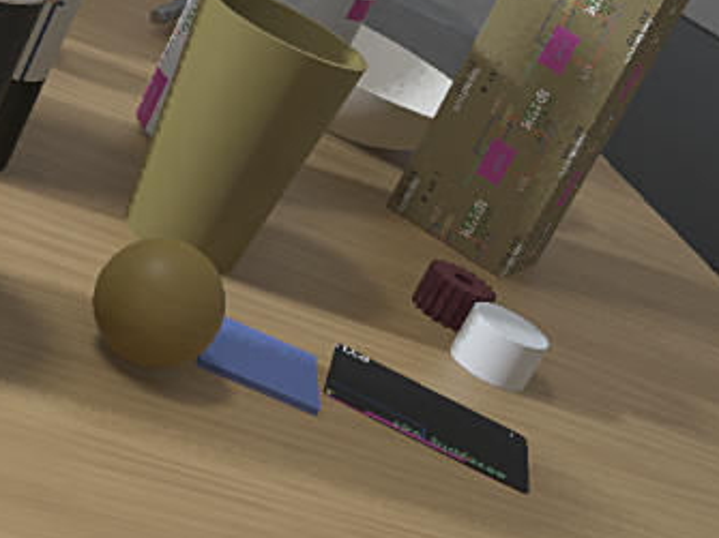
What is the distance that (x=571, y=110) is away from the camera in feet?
2.65

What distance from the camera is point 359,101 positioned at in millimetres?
883

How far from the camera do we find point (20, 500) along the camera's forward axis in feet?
1.42

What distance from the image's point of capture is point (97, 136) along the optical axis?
2.387ft

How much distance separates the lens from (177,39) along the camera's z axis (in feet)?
2.43

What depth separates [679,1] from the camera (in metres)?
0.82
